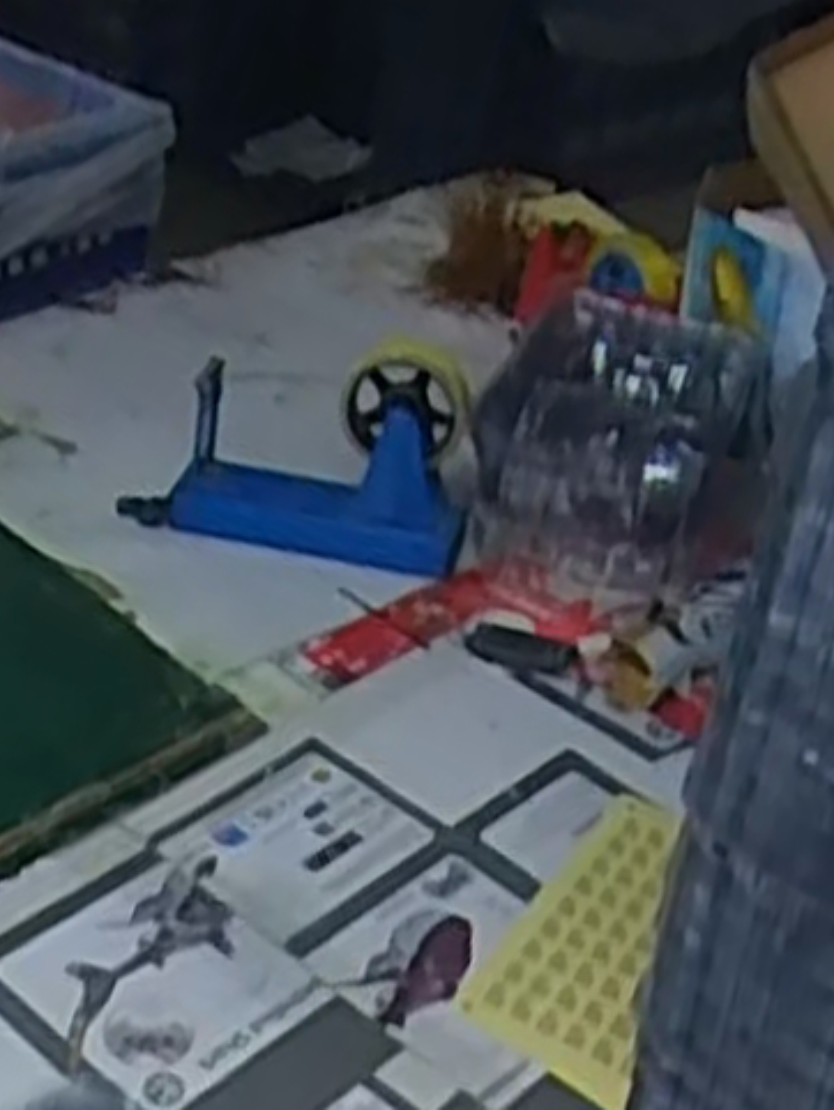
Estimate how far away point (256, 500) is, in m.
1.194
